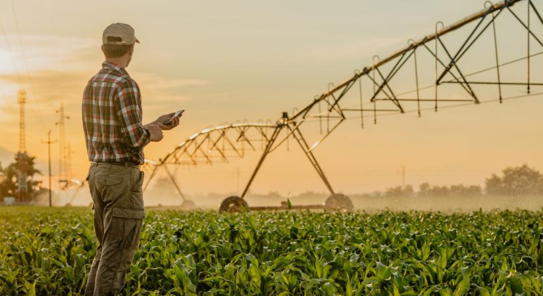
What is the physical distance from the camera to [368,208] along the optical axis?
20328 millimetres

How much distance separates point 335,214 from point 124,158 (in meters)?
11.3

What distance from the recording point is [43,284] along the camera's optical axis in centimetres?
778

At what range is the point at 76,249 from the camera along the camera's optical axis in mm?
8945

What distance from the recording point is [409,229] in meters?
10.6

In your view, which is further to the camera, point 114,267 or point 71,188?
point 71,188

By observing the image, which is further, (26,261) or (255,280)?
(26,261)

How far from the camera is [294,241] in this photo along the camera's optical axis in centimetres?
930

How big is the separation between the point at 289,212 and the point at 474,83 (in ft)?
22.7

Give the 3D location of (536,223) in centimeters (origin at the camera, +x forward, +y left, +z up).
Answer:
(1083, -445, -127)

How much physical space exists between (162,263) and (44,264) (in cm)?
178

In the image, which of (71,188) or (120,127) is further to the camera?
(71,188)

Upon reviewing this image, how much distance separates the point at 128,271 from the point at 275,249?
2.30 metres

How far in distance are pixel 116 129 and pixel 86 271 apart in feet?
10.2

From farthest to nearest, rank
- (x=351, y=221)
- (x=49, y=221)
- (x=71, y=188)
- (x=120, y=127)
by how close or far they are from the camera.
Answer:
(x=71, y=188)
(x=49, y=221)
(x=351, y=221)
(x=120, y=127)

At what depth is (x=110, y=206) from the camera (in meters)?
5.61

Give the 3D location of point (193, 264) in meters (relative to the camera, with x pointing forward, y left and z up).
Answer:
(6.77, 0.82, -1.23)

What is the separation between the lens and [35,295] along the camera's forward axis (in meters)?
6.96

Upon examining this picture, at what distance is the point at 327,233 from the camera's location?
973 centimetres

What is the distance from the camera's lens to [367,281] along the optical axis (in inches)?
215

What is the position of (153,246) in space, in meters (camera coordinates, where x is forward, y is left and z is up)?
(8.29, 1.51, -1.26)

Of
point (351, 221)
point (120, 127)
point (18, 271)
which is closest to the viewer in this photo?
point (120, 127)

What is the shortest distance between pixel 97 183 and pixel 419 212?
43.7 feet
